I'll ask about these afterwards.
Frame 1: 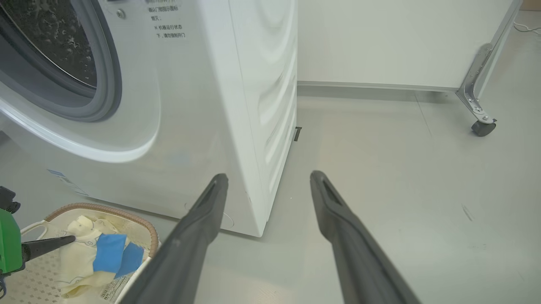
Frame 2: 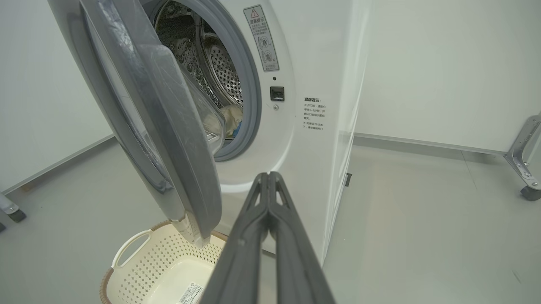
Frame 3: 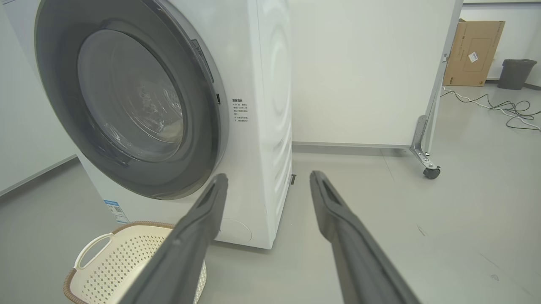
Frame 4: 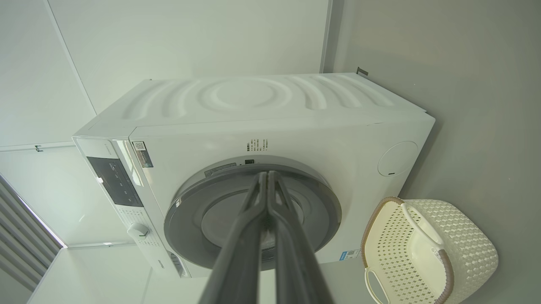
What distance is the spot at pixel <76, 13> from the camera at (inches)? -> About 28.0 in.
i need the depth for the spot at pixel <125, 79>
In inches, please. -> About 33.7 in.
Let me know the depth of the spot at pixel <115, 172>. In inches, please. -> About 16.3 in.
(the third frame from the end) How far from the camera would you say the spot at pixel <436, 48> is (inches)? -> About 27.3 in.
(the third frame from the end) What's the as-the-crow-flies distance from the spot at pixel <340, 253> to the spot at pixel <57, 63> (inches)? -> About 57.9 in.
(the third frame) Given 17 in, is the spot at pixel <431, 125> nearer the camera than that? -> No.
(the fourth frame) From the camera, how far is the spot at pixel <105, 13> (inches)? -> About 28.7 in.
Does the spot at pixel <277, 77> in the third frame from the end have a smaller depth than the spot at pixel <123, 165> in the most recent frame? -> Yes.
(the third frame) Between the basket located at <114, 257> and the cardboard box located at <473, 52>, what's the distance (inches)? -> About 131.0 in.
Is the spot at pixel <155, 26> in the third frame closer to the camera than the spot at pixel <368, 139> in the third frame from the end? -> Yes.
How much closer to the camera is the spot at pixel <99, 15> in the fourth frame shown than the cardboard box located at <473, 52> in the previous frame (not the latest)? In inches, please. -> 55.2 in.
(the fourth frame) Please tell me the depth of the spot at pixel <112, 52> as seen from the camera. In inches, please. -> About 31.6 in.
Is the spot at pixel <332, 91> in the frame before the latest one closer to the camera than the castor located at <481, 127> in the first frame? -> No.
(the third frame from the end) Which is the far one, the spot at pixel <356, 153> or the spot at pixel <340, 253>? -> The spot at pixel <356, 153>.
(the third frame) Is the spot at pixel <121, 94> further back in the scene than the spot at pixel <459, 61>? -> No.
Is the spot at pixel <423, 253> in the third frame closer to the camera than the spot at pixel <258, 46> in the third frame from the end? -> No.
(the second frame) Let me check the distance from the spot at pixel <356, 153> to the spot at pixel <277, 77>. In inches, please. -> About 30.7 in.
